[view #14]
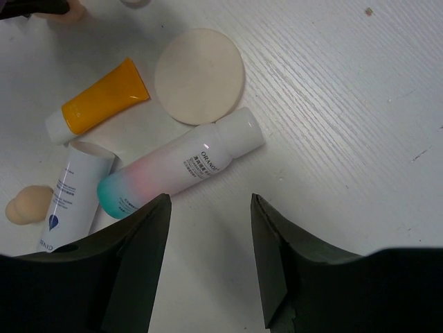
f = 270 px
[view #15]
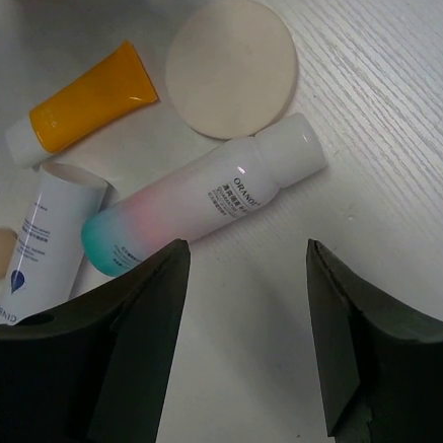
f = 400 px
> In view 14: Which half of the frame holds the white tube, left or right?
left
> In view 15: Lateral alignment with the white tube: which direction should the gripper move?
left
